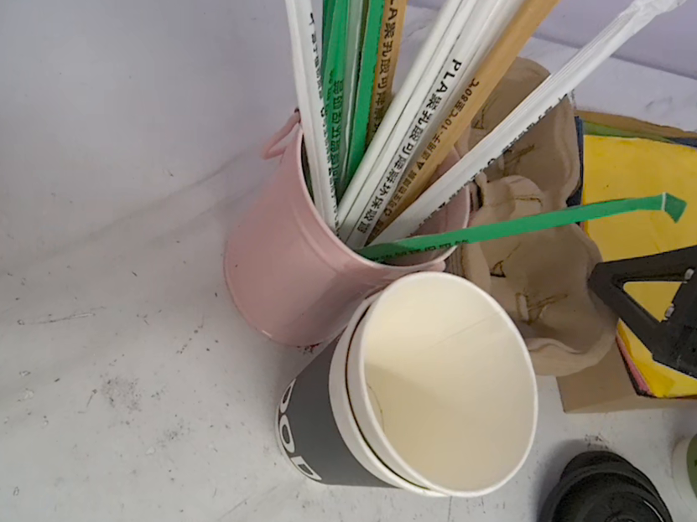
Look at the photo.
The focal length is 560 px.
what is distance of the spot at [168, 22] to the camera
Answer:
40 cm
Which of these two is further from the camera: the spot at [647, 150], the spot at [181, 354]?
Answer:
the spot at [647, 150]
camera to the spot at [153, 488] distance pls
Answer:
28 cm
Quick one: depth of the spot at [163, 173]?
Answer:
35 cm
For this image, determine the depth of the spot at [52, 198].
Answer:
31 cm
